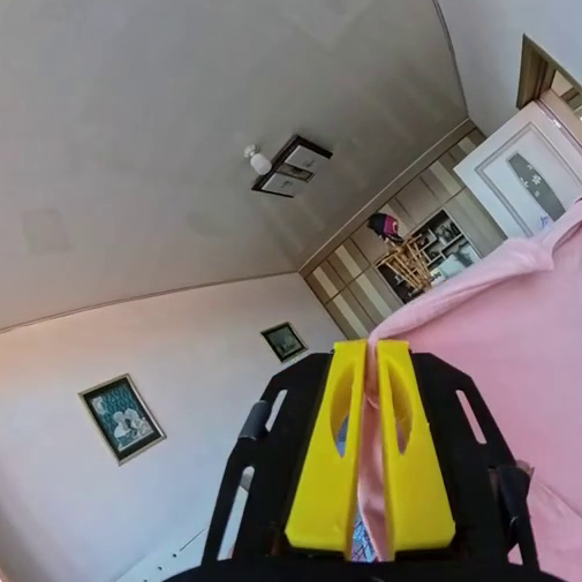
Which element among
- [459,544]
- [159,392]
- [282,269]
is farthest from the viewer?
[282,269]

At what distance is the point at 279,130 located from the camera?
2692 mm

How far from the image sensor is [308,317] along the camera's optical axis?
5769 millimetres

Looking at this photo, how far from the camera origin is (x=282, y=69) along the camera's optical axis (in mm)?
2067

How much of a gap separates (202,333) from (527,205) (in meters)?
3.931

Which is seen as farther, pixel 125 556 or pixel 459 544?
pixel 125 556

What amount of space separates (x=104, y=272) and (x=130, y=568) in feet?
8.550

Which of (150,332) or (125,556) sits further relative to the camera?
(150,332)

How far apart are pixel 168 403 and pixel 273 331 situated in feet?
6.960

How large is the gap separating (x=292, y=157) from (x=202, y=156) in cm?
90.0

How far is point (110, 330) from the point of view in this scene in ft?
10.811

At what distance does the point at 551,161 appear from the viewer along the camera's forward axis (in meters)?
2.292

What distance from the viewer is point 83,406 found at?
8.575 ft

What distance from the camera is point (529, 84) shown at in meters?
2.041

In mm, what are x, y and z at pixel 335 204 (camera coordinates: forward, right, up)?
(4824, 642, 1310)

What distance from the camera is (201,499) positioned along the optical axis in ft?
8.790

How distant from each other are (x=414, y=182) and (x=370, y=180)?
0.996 m

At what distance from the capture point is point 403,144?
412.0cm

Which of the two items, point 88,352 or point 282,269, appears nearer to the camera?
point 88,352

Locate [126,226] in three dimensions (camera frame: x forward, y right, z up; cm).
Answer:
(260.7, -139.6, 57.3)

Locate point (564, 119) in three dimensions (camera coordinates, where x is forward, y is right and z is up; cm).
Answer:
(211.3, 237.8, 175.2)

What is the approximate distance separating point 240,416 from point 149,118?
291.7 centimetres

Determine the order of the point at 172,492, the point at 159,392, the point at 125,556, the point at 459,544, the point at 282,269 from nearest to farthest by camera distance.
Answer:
1. the point at 459,544
2. the point at 125,556
3. the point at 172,492
4. the point at 159,392
5. the point at 282,269
